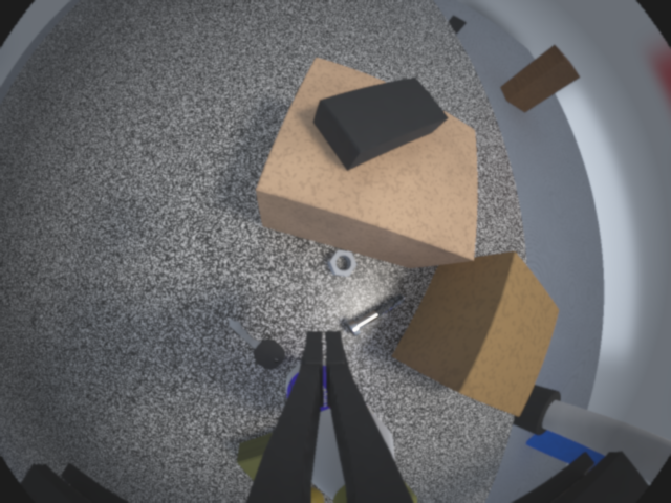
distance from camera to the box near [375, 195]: 12.5 centimeters.
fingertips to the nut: Right by 2.0 centimeters, up by 0.9 centimeters and forward by 10.7 centimeters.
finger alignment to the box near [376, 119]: Right by 2.7 centimeters and up by 10.2 centimeters.
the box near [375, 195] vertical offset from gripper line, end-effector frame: Up by 6.3 centimeters.
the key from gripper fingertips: 10.0 centimeters.
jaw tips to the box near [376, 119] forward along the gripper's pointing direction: 3.8 centimeters.
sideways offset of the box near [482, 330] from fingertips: Right by 9.9 centimeters.
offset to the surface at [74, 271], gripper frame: Left by 24.2 centimeters, up by 1.2 centimeters and forward by 5.7 centimeters.
